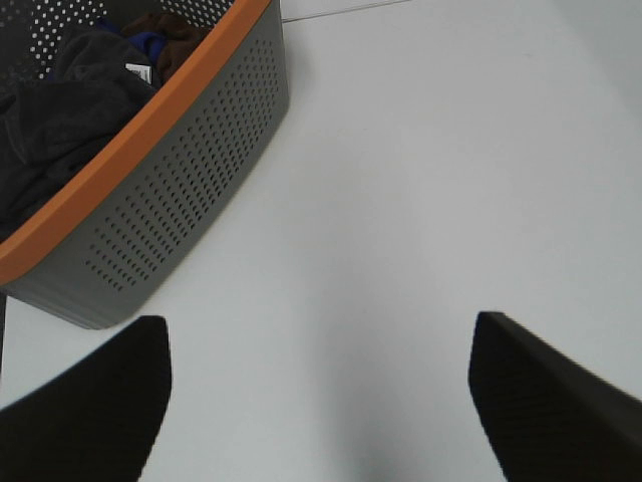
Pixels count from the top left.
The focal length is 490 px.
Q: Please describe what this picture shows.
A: A grey perforated basket with an orange rim, holding dark and brown fabric items, rests on a plain pale surface, with two black gripper fingers visible at the lower edge.
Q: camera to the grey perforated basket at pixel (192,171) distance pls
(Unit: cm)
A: 42.0
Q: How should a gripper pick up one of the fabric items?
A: Pinch a raised fold and lift gently.
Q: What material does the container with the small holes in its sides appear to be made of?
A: The container appears to be made of plastic.
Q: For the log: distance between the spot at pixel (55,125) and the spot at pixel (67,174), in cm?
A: 4.3
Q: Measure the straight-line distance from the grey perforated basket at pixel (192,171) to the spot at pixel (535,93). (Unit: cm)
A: 39.2
